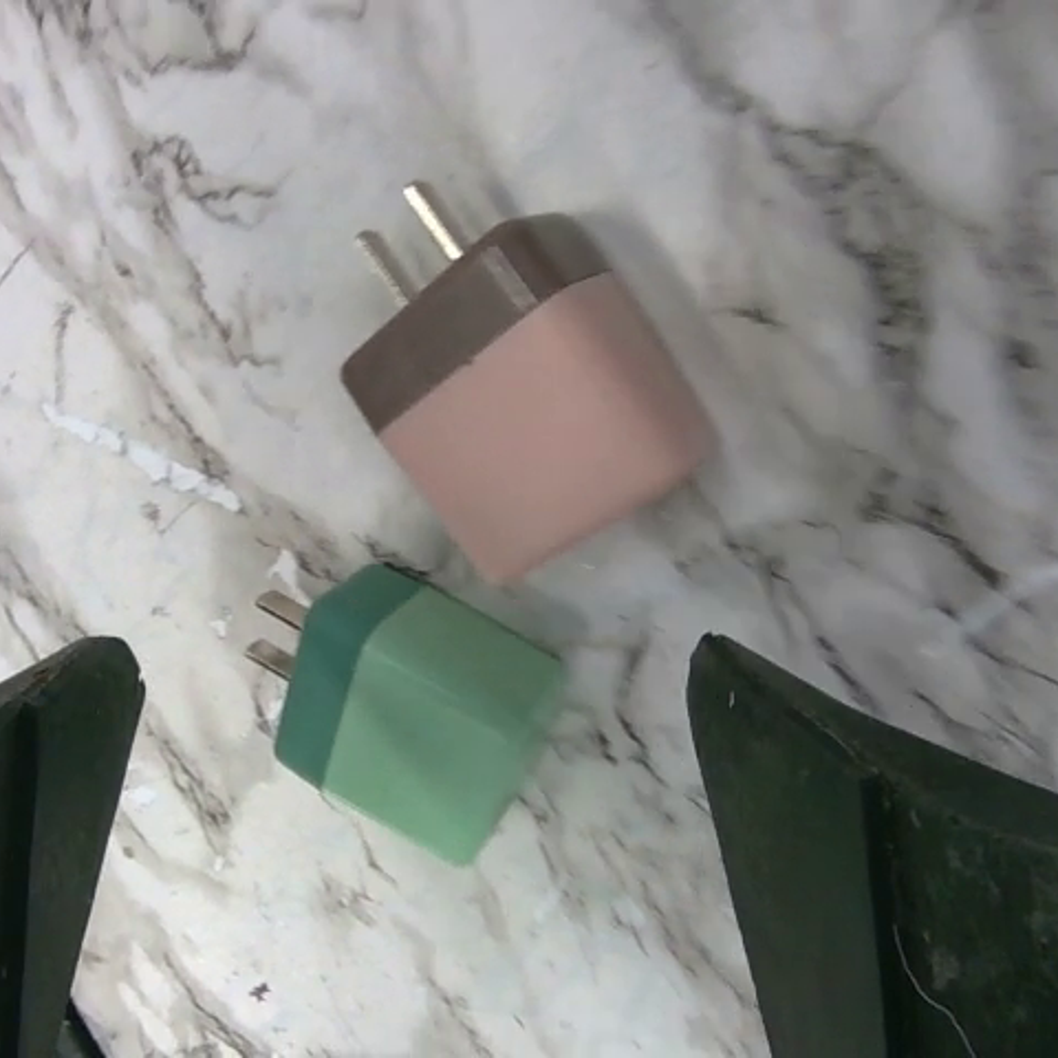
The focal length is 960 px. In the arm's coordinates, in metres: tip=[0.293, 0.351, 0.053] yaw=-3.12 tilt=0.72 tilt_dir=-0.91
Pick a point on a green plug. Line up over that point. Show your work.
Green plug: at (419, 706)
Spot straight below the gripper: (510, 576)
Error right in the picture ≈ -0.005 m
Error up in the picture ≈ -0.017 m
Picture right, in the arm's axes = (cos(yaw), sin(yaw)) = (cos(-3.12), sin(-3.12)) = (-1.000, -0.022)
Picture up, in the arm's axes = (-sin(yaw), cos(yaw)) = (0.022, -1.000)
Move = error right × picture right + error up × picture up = -0.005 × (-1.000, -0.022) + (-0.017) × (0.022, -1.000) = (0.005, 0.017) m
New position = tip + move = (0.293, 0.351) + (0.005, 0.017) = (0.298, 0.368) m
Distance to move = √(0.005² + 0.017²) = 0.018 m
Lined up before moving (within 0.02 m)? 0.018 < 0.02, so yes
